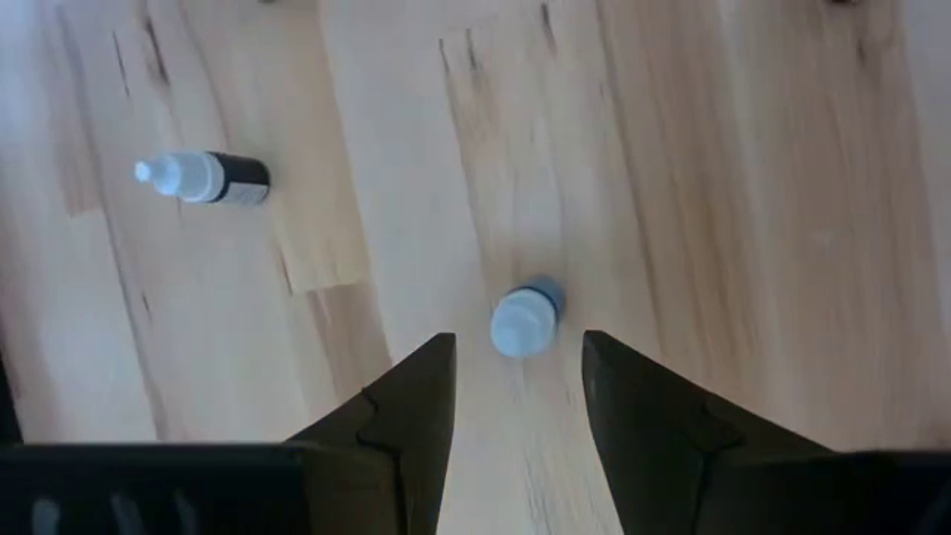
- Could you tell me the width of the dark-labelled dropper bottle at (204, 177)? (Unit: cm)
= 1.8
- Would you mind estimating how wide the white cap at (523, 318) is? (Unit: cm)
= 1.9
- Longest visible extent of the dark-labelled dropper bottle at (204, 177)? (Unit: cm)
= 4.7
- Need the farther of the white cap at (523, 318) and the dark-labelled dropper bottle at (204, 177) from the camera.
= dark-labelled dropper bottle
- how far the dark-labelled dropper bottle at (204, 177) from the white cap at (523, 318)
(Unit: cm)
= 12.0
